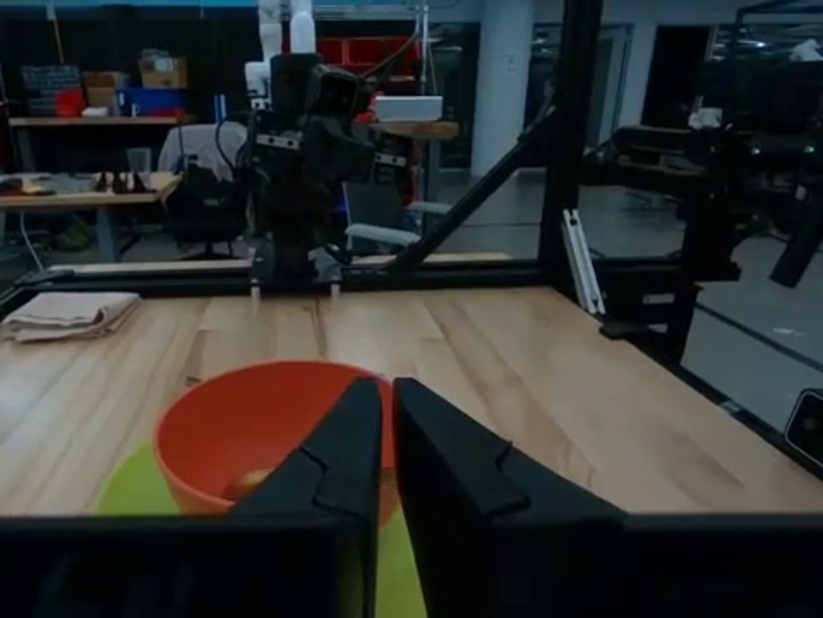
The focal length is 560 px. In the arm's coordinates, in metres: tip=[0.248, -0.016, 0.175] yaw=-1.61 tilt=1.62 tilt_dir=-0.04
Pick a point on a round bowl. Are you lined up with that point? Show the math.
Round bowl: at (244, 418)
Going straight down, the gripper lands: below the image
Offset right in the image ≈ -0.074 m
Offset up in the image ≈ 0.244 m
Image right, in the arm's axes = (cos(yaw), sin(yaw)) = (cos(-1.61), sin(-1.61)) = (-0.039, -0.999)
Image up, in the arm's axes = (-sin(yaw), cos(yaw)) = (0.999, -0.039)
Move = offset right × image right + offset up × image up = -0.074 × (-0.039, -0.999) + 0.244 × (0.999, -0.039) = (0.247, 0.064) m
Target = tip + move = (0.248, -0.016) + (0.247, 0.064) = (0.495, 0.048) m
Length of the move = √(0.247² + 0.064²) = 0.255 m
Lined up (within 0.02 m)? 0.255 ≥ 0.02, so no
